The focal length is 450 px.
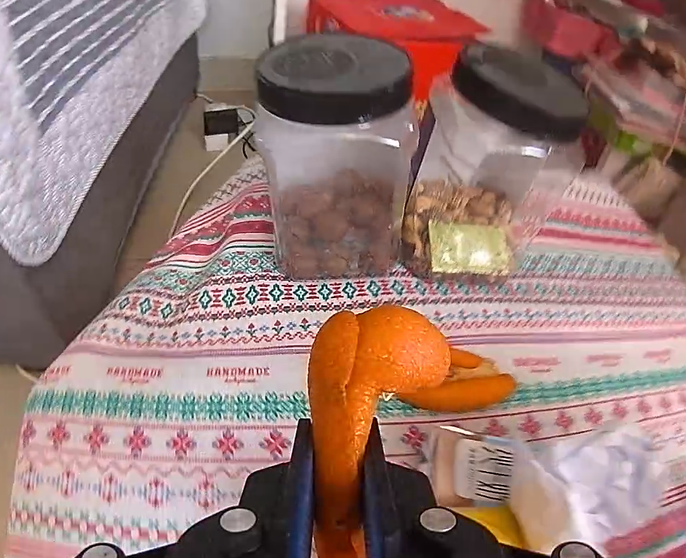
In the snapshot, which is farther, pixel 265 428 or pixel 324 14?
pixel 324 14

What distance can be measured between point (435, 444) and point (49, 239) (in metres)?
0.40

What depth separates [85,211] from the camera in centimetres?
46.9

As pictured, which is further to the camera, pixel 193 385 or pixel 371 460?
pixel 193 385

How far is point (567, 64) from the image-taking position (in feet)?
2.97

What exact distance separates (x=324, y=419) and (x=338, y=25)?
0.78 metres

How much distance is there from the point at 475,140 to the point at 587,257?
0.22 m

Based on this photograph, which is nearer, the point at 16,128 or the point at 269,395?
the point at 269,395

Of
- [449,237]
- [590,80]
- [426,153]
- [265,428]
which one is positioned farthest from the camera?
[590,80]

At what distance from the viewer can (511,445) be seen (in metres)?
0.23

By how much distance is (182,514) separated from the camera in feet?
0.71

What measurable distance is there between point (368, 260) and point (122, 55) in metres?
0.45

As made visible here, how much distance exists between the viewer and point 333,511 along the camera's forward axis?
9.7cm

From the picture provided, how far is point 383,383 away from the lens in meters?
0.11

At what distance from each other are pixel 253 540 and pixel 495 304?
303mm

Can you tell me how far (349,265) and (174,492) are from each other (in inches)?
7.75

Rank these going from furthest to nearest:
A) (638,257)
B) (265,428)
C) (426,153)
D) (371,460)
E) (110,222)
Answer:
(110,222)
(638,257)
(426,153)
(265,428)
(371,460)

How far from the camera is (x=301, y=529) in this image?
0.244 ft

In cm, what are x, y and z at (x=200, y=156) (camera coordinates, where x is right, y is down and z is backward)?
(-27.8, -24.5, -83.4)

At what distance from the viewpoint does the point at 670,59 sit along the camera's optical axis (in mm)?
676

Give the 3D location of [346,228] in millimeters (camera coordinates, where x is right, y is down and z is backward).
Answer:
(2, -33, -298)

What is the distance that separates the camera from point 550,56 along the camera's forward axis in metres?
0.98

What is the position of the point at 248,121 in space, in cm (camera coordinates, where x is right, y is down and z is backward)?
(-19.1, -32.5, -87.1)
